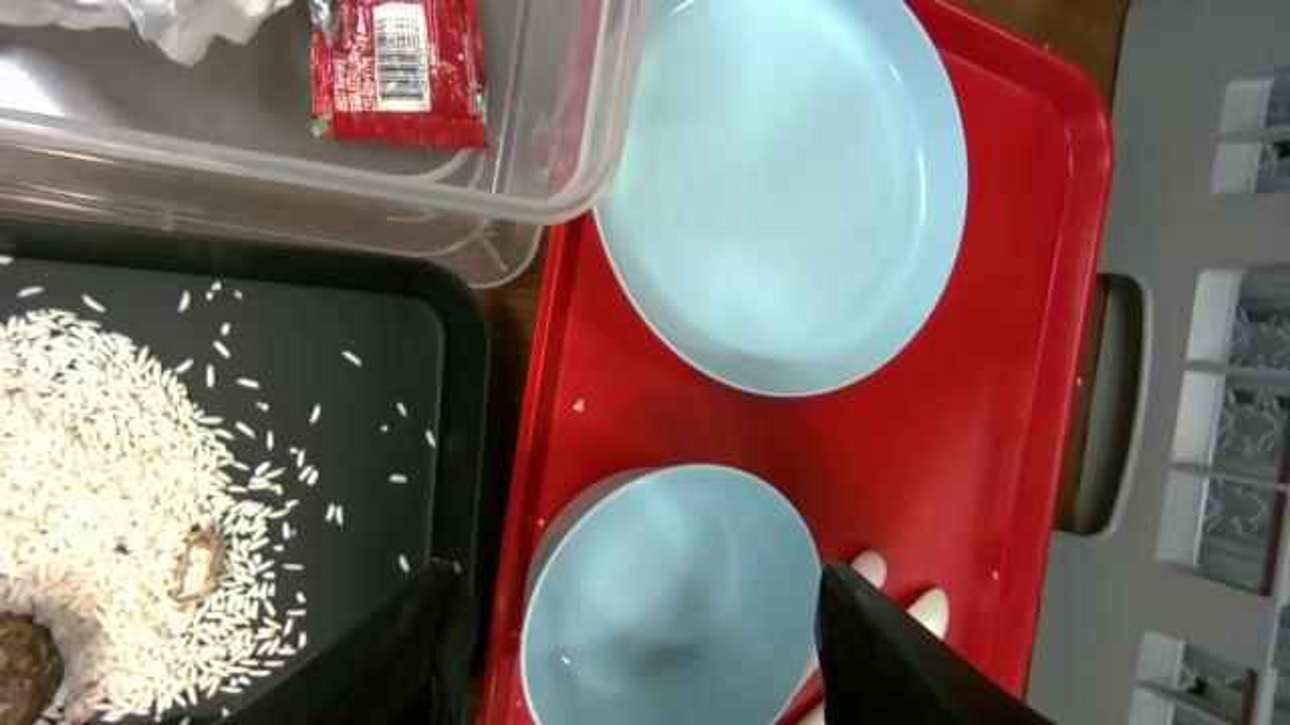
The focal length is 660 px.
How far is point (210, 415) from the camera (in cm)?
21.2
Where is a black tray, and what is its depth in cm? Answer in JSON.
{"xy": [329, 303], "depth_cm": 22.3}
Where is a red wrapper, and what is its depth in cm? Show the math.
Position in the image: (400, 69)
Endpoints: (313, 74), (482, 74)
Apparent span = 482 - 313 = 169 px
Real span ≈ 5.4 cm
Depth = focal length · real span / apparent span = 660 · 5.4 / 169 = 21.1 cm
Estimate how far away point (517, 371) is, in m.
0.251
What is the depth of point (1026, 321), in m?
0.355
